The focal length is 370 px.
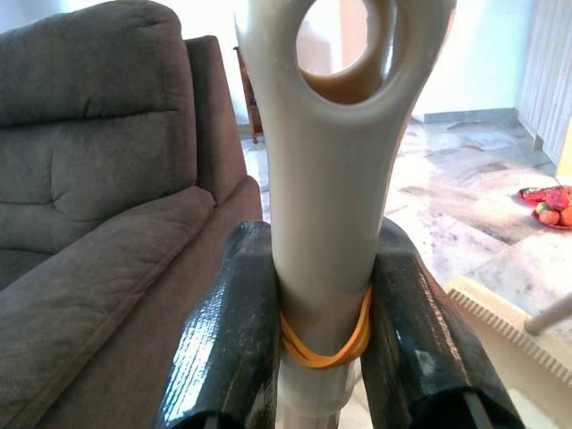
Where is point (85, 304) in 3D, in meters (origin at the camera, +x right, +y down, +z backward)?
(-0.307, 0.137, -0.545)

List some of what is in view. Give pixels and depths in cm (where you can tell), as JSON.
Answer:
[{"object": "beige broom handle", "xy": [331, 205], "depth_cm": 5.9}, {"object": "yellow rubber band", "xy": [328, 360]}]

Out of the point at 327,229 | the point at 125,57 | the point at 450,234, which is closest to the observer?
the point at 327,229

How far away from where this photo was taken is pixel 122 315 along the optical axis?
576 millimetres

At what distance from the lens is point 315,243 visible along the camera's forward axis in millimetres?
62

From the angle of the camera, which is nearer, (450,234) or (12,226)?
(12,226)

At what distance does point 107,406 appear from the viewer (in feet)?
1.794

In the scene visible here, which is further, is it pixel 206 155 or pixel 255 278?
pixel 206 155

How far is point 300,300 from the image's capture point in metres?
0.070

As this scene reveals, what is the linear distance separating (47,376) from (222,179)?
580 mm

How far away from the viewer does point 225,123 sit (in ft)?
3.102

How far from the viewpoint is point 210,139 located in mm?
909

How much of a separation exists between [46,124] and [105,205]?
261 millimetres

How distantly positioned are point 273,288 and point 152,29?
35.49 inches

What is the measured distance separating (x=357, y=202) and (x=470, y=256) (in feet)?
4.872

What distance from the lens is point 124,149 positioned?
824 mm

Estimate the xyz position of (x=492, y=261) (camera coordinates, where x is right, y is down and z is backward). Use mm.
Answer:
(742, 179, -1340)

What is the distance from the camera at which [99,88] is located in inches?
32.12
